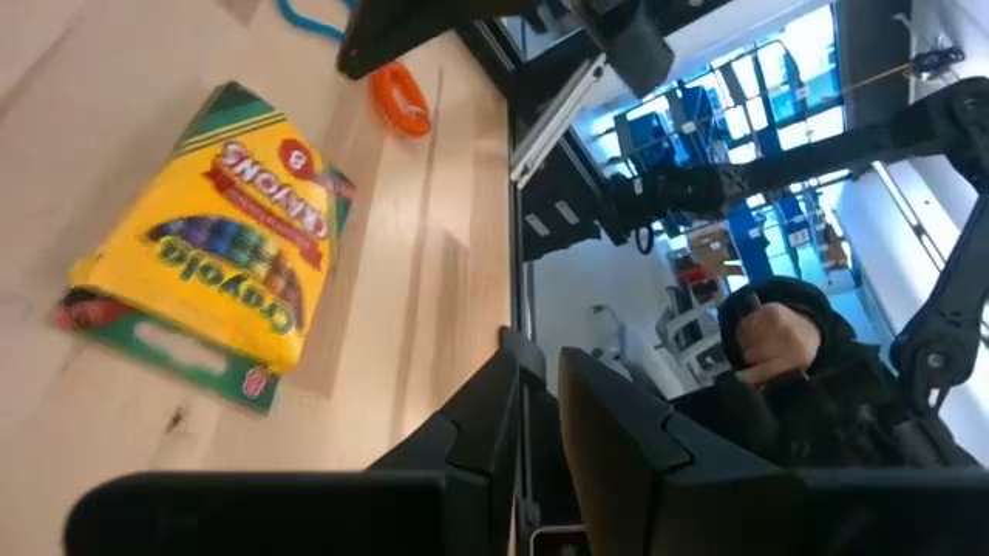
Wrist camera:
- What depth would a depth sensor at the camera report for the crayon box at pixel (x=217, y=232)?
- 6.7 inches
- The crayon box at pixel (x=217, y=232) width?
- 2.8 inches
